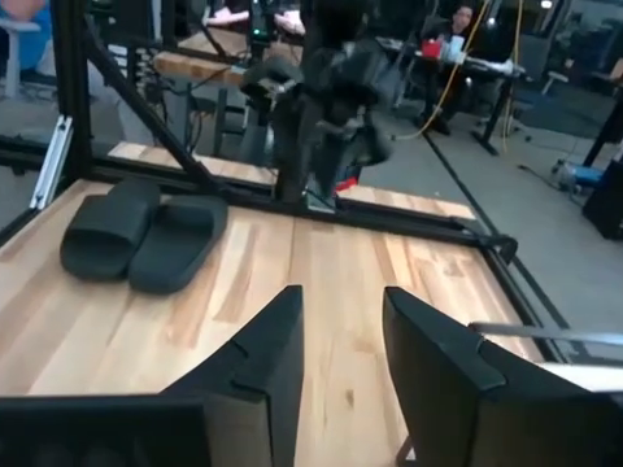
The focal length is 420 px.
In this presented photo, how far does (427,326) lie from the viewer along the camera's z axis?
0.083 m

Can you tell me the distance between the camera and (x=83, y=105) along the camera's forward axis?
66.4 cm

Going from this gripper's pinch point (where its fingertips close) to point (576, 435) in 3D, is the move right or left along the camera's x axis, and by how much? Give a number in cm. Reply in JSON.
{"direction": "right", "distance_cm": 1.6}

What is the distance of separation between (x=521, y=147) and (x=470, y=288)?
4661mm

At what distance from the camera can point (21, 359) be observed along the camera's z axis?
411 millimetres

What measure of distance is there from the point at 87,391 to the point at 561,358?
563mm

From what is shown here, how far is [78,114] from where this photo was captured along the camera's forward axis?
66.8 cm

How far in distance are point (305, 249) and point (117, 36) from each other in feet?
4.850

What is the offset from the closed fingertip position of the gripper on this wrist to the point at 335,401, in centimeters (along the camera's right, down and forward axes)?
(1.4, 15.9, 33.5)

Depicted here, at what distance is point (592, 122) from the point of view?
14.562ft

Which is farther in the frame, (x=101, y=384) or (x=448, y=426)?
(x=101, y=384)

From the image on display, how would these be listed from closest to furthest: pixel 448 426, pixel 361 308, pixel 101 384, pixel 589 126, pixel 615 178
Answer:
pixel 448 426 → pixel 101 384 → pixel 361 308 → pixel 615 178 → pixel 589 126

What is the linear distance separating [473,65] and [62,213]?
4.359 metres

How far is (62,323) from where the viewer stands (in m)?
0.457

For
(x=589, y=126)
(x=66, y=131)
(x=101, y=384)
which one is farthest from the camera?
(x=589, y=126)

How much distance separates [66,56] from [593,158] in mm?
4743

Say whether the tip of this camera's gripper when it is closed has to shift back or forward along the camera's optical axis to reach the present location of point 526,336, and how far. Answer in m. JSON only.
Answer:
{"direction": "forward", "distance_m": 0.202}

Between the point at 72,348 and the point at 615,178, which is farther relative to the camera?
the point at 615,178

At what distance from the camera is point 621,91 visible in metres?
3.468

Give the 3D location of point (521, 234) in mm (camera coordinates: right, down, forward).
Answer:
(1479, 4, 2967)

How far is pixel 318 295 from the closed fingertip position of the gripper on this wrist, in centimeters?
48.3

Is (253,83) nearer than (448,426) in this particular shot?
No

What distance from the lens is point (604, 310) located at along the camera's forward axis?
2330 mm

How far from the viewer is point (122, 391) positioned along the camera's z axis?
40.4cm

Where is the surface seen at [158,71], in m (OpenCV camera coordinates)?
(-0.596, -0.633, 1.648)

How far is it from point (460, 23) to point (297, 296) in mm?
4805

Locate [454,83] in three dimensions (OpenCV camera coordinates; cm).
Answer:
(149.8, -156.5, 438.3)
